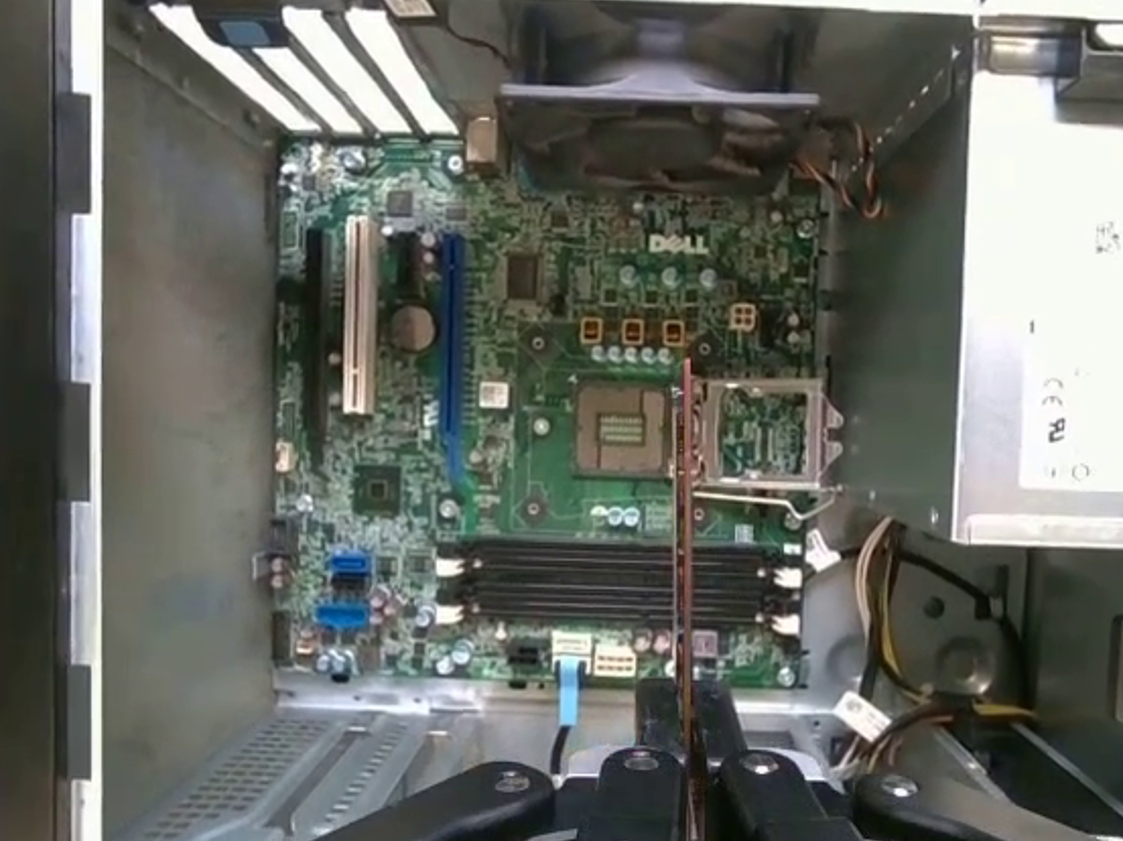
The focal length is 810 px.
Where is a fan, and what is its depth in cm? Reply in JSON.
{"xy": [654, 98], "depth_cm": 21.9}
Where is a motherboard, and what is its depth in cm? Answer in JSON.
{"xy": [488, 336], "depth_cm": 36.3}
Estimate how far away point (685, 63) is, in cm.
22.0
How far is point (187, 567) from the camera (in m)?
0.305
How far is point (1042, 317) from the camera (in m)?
0.220
